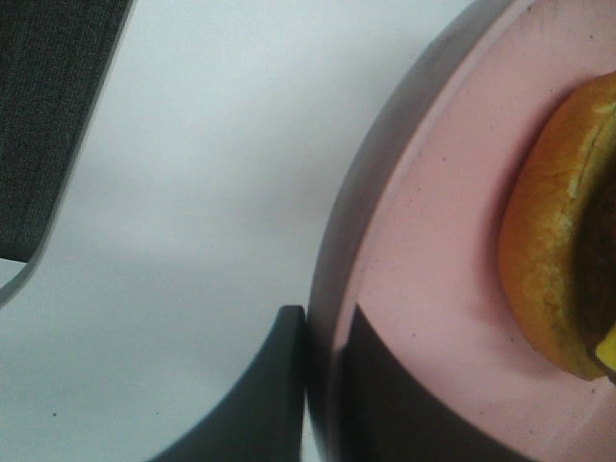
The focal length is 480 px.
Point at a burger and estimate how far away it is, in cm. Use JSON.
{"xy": [551, 261], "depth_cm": 13.0}
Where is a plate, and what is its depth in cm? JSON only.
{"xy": [433, 241], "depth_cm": 13.0}
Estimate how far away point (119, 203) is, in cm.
19.5
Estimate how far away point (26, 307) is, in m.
0.191
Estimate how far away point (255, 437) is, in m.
0.064
